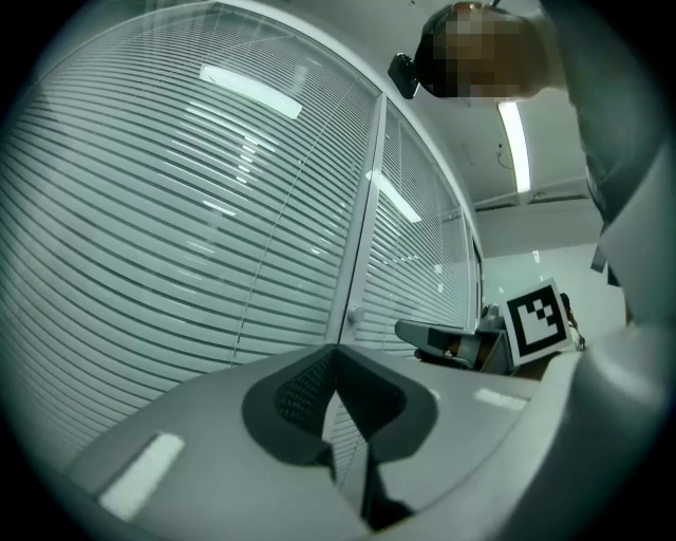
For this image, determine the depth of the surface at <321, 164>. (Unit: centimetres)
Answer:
Approx. 32.7cm.
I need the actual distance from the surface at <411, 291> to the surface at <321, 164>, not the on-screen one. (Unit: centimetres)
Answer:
Approx. 44.9cm.
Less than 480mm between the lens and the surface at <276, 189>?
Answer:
Yes.
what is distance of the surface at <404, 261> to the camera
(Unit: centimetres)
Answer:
Approx. 48.0cm.
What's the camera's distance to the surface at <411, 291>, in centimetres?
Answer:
Approx. 49.2cm.
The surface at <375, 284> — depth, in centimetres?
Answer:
Approx. 38.3cm.
